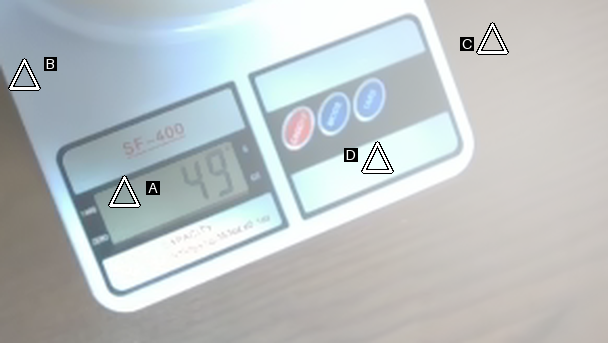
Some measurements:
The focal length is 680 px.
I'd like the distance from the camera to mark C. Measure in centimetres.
30.0 cm
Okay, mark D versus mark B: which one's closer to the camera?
mark B
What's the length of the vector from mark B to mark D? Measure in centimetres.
13.2 cm
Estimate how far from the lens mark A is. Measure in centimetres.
23.2 cm
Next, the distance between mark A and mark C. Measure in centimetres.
16.5 cm
